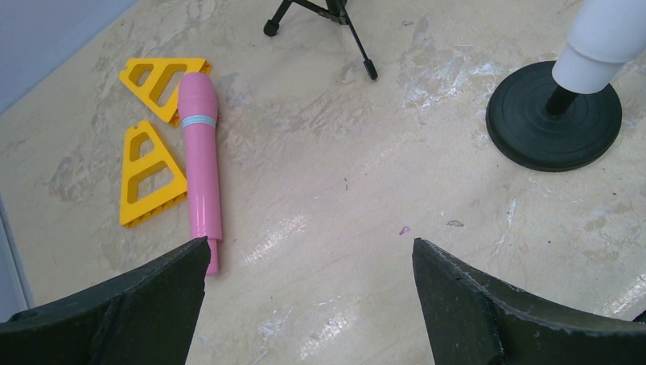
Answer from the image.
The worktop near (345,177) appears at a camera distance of 36.1 centimetres.
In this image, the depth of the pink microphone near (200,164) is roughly 37.7 centimetres.
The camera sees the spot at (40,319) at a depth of 6.7 centimetres.
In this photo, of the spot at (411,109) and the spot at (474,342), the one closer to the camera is the spot at (474,342).
